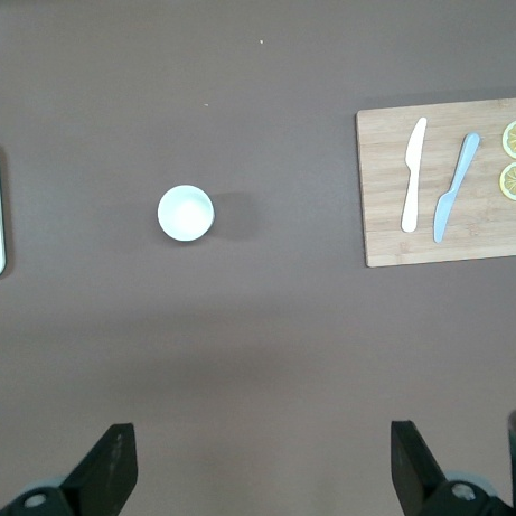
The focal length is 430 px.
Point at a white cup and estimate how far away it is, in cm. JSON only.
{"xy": [185, 212], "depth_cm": 60.4}
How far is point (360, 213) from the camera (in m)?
0.676
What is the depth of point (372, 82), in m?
0.661
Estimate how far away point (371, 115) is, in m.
0.653
